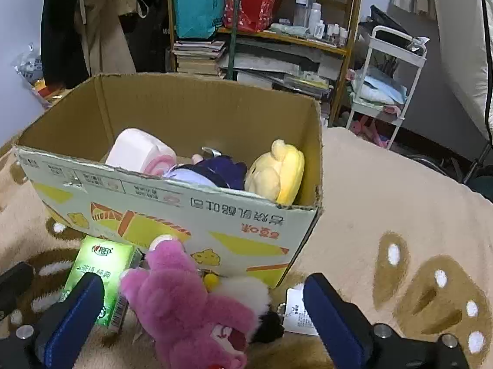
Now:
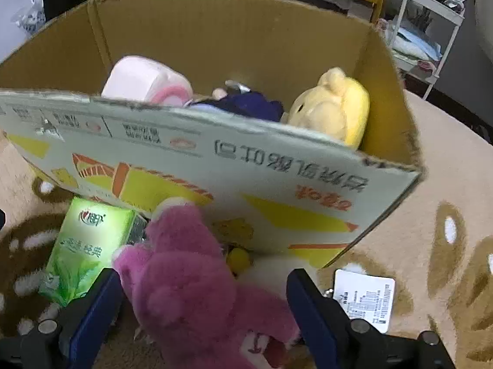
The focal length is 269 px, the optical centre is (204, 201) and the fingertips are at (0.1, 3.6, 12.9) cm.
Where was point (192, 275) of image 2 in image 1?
[177, 282]
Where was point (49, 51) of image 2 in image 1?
[65, 117]
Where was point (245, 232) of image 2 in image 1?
[214, 260]
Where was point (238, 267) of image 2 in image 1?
[210, 285]
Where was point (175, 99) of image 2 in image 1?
[163, 165]
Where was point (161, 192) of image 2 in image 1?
[155, 232]
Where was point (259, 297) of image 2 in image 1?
[223, 299]
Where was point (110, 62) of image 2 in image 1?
[110, 128]
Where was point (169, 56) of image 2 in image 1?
[159, 126]
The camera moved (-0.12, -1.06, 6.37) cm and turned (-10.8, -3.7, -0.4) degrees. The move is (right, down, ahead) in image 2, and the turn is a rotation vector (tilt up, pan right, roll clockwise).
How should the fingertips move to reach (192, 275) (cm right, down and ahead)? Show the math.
Same point in image 1: (177, 282)
Lens distortion: small
Corrected for the turn = (177, 282) rotated by (10.8, 3.7, 0.4) degrees = (195, 229)
Disparity in y = 229 - 275 = -46 px
Pixels from centre = 229 - 201 = 28 px
Depth = (focal length * move down - pixels from centre * move ahead) / disparity = (269 * (-1.06) - 28 * 6.37) / (-46) = (-285.14 - 178.36) / (-46) = -463.5 / (-46) = 10.1 cm
Right of the camera = (x - centre x) * depth / focal length = (192 - 204) * 10.1 / 269 = -0.5 cm
Down from the camera = (y - centre y) * depth / focal length = (275 - 201) * 10.1 / 269 = 2.8 cm
Offset = (right, down, depth) - fingertips = (-0.5, 2.8, 10.1) - (0.1, 3.6, 12.9) = (-0.6, -0.8, -2.8) cm
Is that point where the fingertips would close? maybe
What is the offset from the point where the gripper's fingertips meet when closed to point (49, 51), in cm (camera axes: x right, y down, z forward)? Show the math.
Same point in image 1: (65, 117)
Lens distortion: too large to triangulate
Estimated depth ~ 16.7 cm
Right of the camera ~ -12.7 cm
Down from the camera ~ -12.3 cm
Offset = (right, down, depth) - fingertips = (-12.7, -12.3, 16.7) - (0.1, 3.6, 12.9) = (-12.8, -15.9, 3.8) cm
Is that point where the fingertips would close? no
